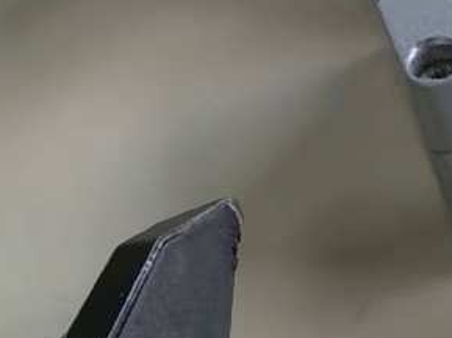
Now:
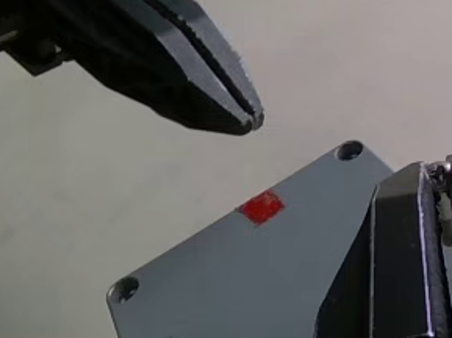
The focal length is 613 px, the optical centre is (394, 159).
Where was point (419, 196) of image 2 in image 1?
on the gripper
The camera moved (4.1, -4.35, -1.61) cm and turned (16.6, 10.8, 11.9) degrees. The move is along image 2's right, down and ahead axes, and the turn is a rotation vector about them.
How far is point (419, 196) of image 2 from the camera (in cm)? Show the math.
In image 1: it moves with the camera, so can't triangulate
Depth: about 8.7 cm
